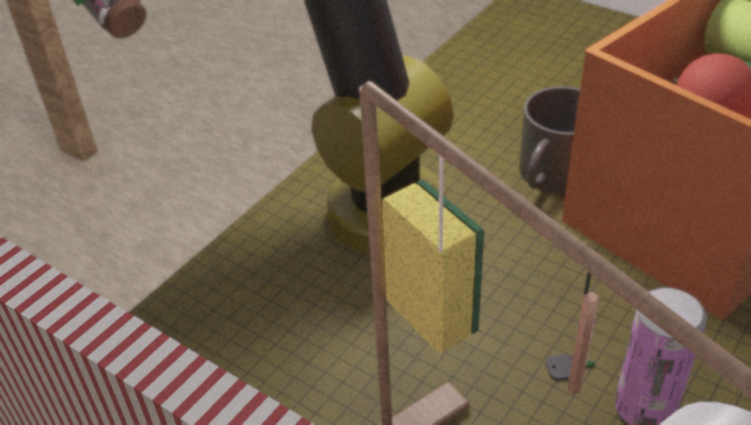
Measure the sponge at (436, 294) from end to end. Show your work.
Real size ≈ 11.2 cm
Edge pixels: (431, 186), (439, 353)
Size in the image = sqrt((439 - 431)^2 + (353 - 186)^2) = 167 px
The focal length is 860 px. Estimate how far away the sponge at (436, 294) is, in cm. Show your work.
Depth = focal length * real size / size in the image = 860 * 11.2 / 167 = 57.7 cm
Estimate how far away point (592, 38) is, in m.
1.240
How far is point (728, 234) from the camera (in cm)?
78.8
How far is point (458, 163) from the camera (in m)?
0.450
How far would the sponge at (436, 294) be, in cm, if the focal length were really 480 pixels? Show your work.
Depth = focal length * real size / size in the image = 480 * 11.2 / 167 = 32.2 cm
